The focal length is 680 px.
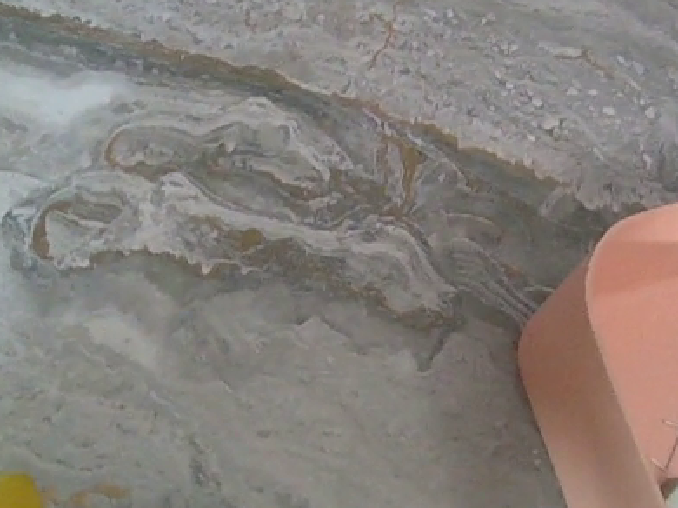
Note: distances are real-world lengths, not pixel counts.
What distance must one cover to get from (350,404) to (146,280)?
54mm

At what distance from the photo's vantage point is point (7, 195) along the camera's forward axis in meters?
0.155

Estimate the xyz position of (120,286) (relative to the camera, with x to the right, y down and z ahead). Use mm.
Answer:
(-48, 7, 153)

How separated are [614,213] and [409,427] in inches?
3.53

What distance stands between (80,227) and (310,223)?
0.174 feet

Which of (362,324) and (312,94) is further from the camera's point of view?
(312,94)

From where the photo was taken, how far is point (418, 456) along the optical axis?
153 mm

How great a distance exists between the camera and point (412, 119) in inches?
7.43

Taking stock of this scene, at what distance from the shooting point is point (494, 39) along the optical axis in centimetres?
20.7

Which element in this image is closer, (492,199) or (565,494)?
(565,494)

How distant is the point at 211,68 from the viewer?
0.180 meters

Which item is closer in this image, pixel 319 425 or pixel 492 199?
pixel 319 425

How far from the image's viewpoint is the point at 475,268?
17.5cm

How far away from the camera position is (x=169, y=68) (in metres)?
0.177

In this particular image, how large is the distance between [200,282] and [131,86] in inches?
2.16

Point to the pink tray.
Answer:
(621, 360)

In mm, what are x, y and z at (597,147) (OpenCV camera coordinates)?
(77, -32, 200)

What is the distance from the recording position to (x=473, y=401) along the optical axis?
161mm
